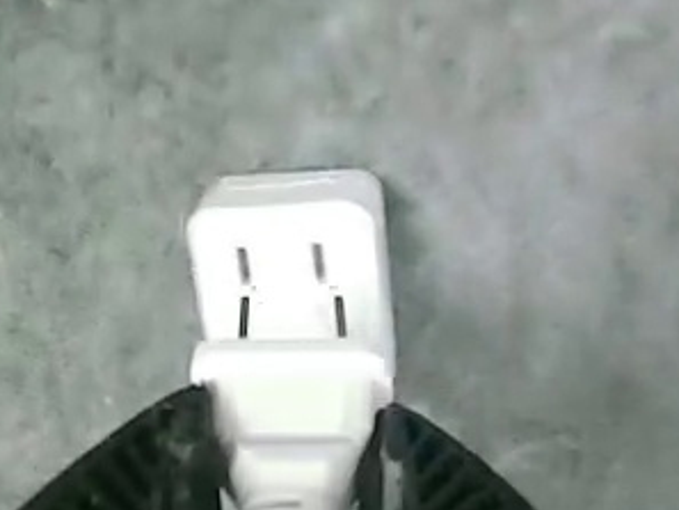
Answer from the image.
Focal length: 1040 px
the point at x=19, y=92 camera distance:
0.177 m
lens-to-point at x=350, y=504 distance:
0.126 m
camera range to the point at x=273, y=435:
0.130 m
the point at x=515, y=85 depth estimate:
0.184 m
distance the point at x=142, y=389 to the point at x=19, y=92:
0.062 m
